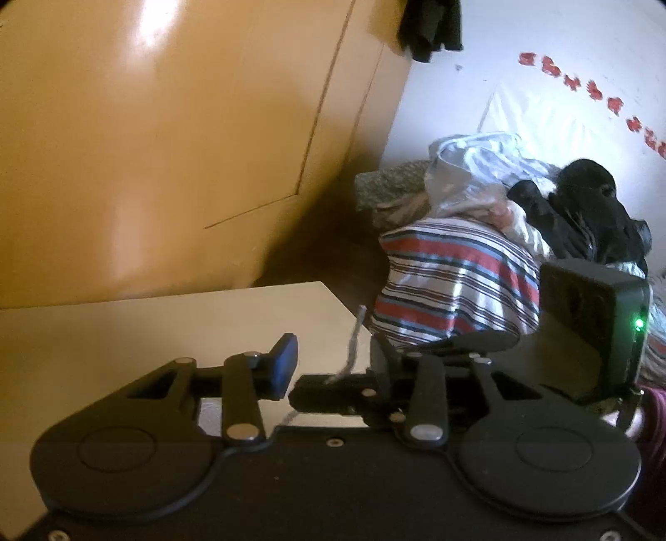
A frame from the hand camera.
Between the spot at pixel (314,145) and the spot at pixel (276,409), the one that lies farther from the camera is the spot at pixel (314,145).
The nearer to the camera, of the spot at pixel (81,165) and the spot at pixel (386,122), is the spot at pixel (81,165).
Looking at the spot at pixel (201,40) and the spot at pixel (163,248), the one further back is the spot at pixel (163,248).
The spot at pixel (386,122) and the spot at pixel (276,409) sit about 164 centimeters from each other.
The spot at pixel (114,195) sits 37 centimeters from the camera.
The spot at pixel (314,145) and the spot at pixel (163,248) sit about 57 centimeters from each other.
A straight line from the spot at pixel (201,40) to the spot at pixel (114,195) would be 28 centimeters long.
